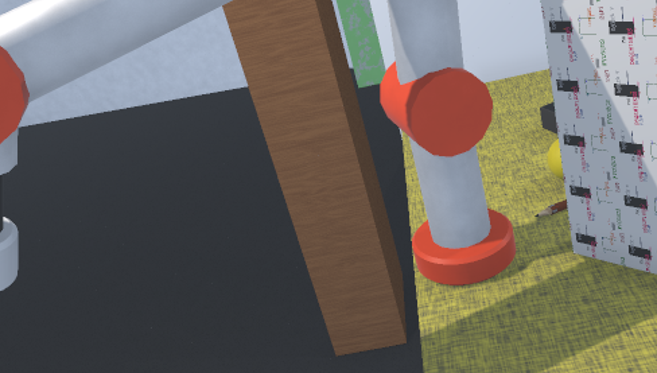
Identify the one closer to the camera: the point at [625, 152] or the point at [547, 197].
The point at [625, 152]
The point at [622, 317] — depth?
Around 0.658m
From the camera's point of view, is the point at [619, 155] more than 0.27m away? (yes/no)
Yes
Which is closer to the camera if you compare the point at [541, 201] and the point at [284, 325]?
The point at [541, 201]
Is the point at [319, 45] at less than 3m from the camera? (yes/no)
Yes
